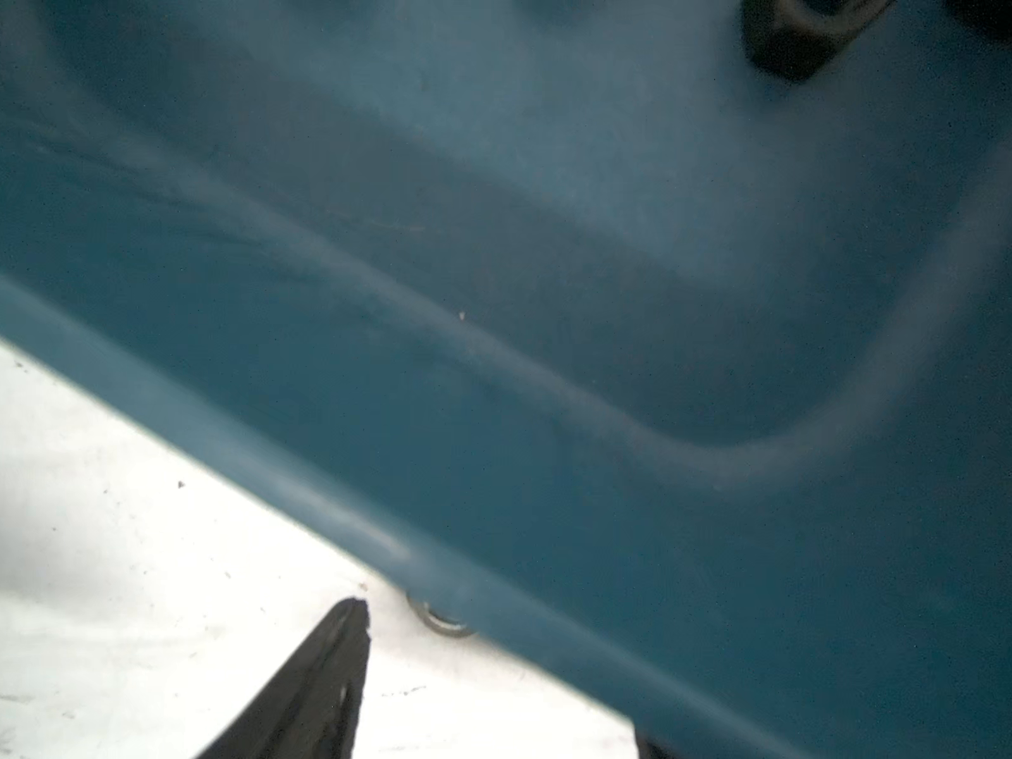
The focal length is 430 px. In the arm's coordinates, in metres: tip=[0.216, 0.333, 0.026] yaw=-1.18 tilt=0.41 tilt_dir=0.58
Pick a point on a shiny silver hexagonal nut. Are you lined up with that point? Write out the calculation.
Shiny silver hexagonal nut: at (796, 33)
Spot straight below the gripper: (502, 594)
Error right in the image: about 0.055 m
Error up in the image: about 0.113 m
Image right, in the arm's axes = (cos(yaw), sin(yaw)) = (cos(-1.18), sin(-1.18)) = (0.381, -0.925)
Image up, in the arm's axes = (-sin(yaw), cos(yaw)) = (0.925, 0.381)
Move = error right * image right + error up * image up = 0.055 * (0.381, -0.925) + 0.113 * (0.925, 0.381) = (0.125, -0.008) m
Target = tip + move = (0.216, 0.333) + (0.125, -0.008) = (0.341, 0.325) m
Length of the move = sqrt(0.125^2 + (-0.008)^2) = 0.125 m
Lined up (within 0.02 m)? 0.125 >= 0.02, so no
